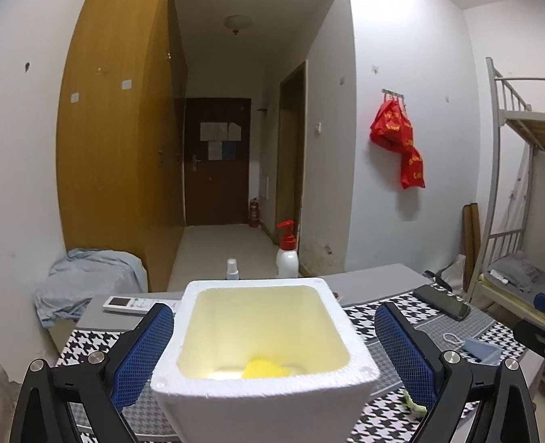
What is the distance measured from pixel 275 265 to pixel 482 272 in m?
1.984

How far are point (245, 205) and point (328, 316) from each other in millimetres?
3862

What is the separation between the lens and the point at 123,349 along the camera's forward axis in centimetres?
6.9

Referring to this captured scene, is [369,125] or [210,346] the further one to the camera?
[369,125]

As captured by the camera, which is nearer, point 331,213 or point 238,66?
point 331,213

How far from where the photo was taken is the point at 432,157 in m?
1.597

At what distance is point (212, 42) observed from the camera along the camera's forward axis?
2433mm

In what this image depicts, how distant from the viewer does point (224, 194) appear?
3916mm

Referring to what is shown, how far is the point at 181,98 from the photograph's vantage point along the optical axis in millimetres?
2911

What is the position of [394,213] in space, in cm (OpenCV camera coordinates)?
(86.3, -6.6, 160.3)

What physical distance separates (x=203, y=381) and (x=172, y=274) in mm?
2312

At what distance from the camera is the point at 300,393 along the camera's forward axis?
0.141 m

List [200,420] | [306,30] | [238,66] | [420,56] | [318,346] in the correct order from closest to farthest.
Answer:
1. [200,420]
2. [318,346]
3. [420,56]
4. [306,30]
5. [238,66]

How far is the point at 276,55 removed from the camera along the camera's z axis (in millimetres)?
2841

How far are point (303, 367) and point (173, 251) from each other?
242.5 centimetres

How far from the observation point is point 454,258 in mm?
1817

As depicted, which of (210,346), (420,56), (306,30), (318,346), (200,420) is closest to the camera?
(200,420)

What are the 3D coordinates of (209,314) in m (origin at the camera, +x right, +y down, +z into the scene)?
(-0.079, 0.115, 0.287)

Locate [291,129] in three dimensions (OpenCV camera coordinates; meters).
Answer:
(0.215, -1.079, 2.758)

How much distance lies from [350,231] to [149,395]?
57.49 inches

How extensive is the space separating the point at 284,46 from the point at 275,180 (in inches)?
68.93

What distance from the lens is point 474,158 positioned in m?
1.762

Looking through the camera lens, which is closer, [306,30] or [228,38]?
[306,30]
